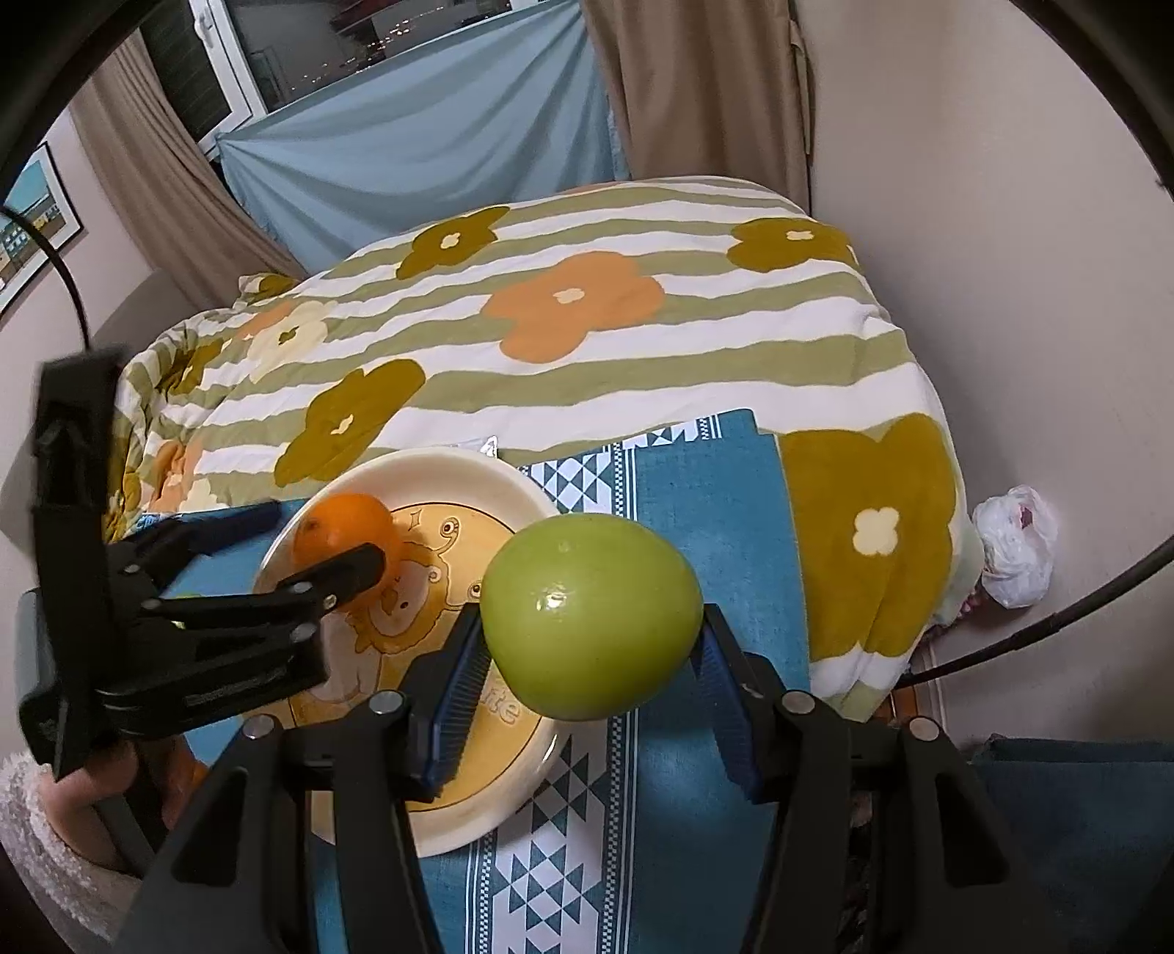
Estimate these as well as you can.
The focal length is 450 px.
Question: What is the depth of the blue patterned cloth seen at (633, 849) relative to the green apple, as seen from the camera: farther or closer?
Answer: farther

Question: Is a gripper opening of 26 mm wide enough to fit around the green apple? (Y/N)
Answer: N

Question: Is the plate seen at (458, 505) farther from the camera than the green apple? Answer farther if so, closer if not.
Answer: farther

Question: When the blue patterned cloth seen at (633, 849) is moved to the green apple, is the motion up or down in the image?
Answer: up

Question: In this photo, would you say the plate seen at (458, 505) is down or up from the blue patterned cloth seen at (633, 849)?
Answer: up

